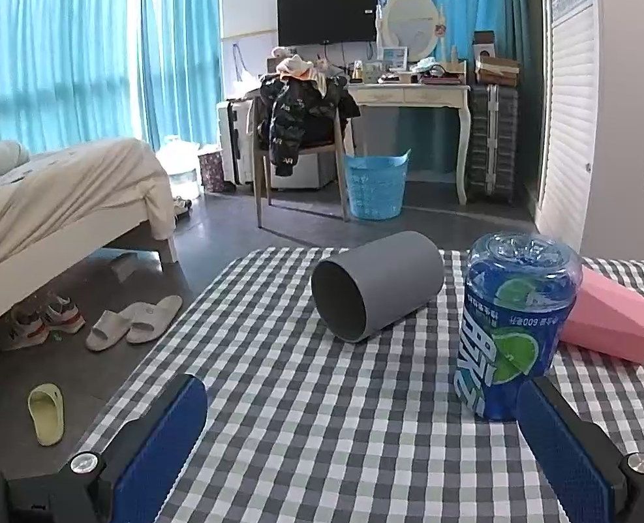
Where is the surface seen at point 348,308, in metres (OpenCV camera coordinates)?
(0.023, 0.041, 0.350)

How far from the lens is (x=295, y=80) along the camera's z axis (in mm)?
1648

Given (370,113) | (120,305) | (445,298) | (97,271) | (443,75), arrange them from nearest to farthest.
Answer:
(445,298)
(120,305)
(97,271)
(443,75)
(370,113)

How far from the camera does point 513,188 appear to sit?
7.072ft

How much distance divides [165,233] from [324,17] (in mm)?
1871

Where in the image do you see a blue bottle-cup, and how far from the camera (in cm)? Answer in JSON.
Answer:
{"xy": [516, 327], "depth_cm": 19.7}

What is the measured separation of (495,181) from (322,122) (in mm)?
1093

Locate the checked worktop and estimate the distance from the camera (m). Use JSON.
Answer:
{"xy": [350, 506], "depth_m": 0.187}

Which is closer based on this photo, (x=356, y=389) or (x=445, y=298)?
(x=356, y=389)

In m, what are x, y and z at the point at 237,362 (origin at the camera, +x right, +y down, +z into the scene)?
(-0.068, 0.080, 0.308)

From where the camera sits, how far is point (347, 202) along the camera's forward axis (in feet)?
6.773

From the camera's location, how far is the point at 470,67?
2.215 meters

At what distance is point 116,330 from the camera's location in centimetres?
123.0

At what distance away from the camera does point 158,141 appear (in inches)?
134.92

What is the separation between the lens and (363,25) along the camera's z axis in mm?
2369

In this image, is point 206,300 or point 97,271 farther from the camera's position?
point 97,271

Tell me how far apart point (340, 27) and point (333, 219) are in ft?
4.632

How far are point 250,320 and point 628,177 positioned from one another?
119.2 cm

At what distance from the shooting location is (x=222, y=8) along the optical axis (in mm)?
2733
